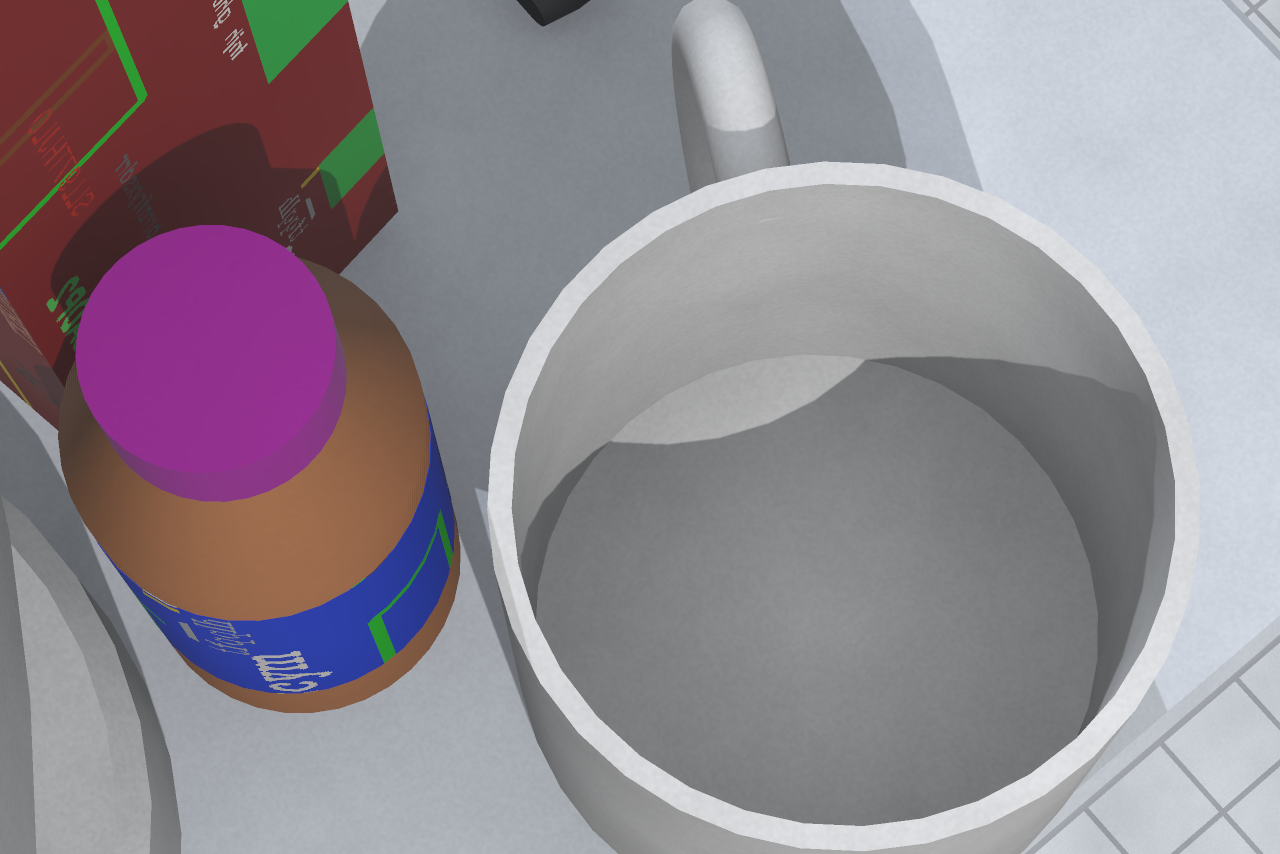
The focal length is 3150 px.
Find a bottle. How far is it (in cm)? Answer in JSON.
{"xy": [261, 468], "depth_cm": 36.2}
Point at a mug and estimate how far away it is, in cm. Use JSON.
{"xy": [833, 504], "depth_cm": 46.0}
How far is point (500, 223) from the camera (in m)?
0.477
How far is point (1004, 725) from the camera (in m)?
0.451
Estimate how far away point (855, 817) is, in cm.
44.7
